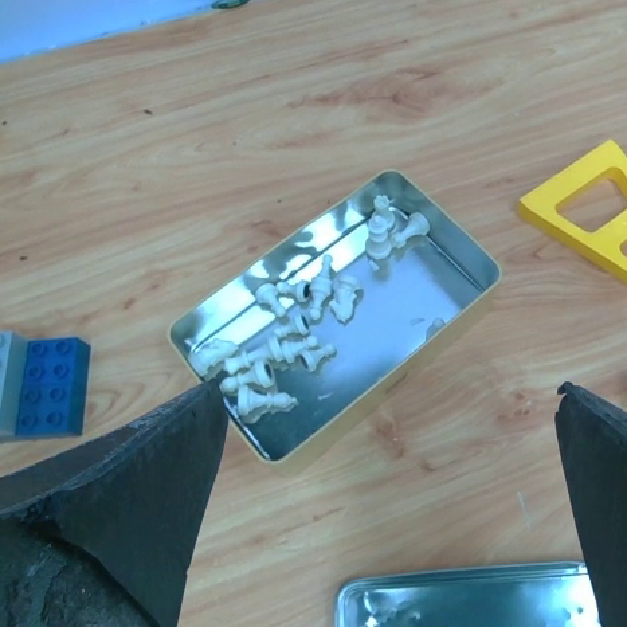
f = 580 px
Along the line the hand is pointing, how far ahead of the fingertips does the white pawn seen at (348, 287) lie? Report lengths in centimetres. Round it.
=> 20 centimetres.
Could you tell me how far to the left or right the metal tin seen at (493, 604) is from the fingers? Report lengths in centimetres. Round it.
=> Right: 6 centimetres.
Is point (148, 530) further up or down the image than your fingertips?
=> Down.
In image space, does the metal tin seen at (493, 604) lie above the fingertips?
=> Nope.
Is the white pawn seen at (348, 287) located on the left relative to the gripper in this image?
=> Yep.
